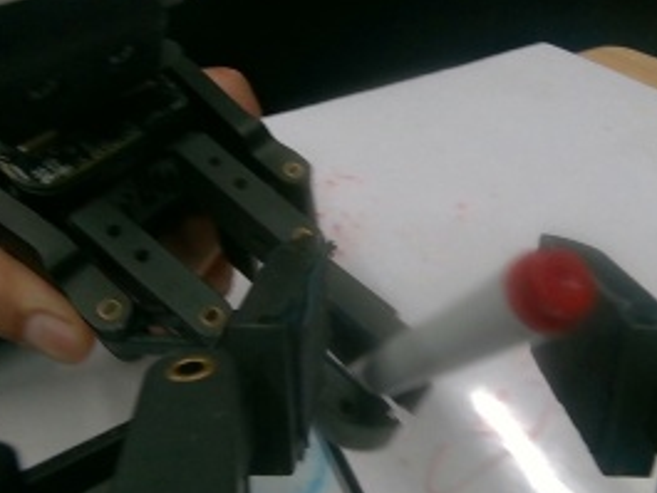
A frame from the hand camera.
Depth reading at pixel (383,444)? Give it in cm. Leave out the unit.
12

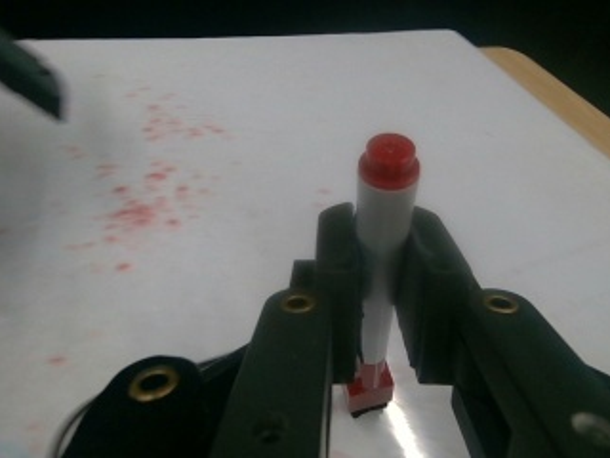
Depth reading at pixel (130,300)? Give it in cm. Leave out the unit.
18

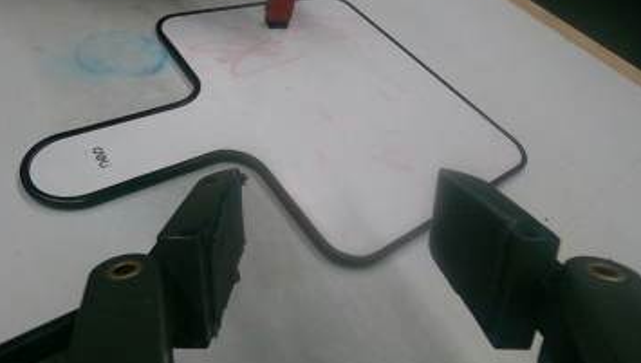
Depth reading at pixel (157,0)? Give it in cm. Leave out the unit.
27

